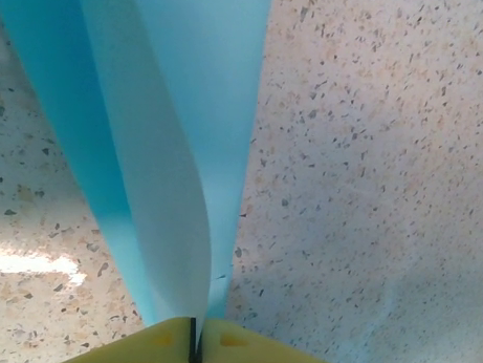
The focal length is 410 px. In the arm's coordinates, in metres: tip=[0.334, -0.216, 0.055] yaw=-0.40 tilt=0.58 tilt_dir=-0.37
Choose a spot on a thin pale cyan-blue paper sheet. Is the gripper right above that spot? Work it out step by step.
Thin pale cyan-blue paper sheet: at (140, 51)
Spot straight below the gripper: (136, 265)
Error right in the image ≈ 0.005 m
Error up in the image ≈ 0.058 m
Image right, in the arm's axes = (cos(yaw), sin(yaw)) = (cos(-0.40), sin(-0.40)) = (0.921, -0.389)
Image up, in the arm's axes = (-sin(yaw), cos(yaw)) = (0.389, 0.921)
Move = error right × image right + error up × image up = 0.005 × (0.921, -0.389) + 0.058 × (0.389, 0.921) = (0.027, 0.051) m
New position = tip + move = (0.334, -0.216) + (0.027, 0.051) = (0.361, -0.165) m
Length of the move = √(0.027² + 0.051²) = 0.058 m
Lined up (within 0.02 m)? 0.058 ≥ 0.02, so no
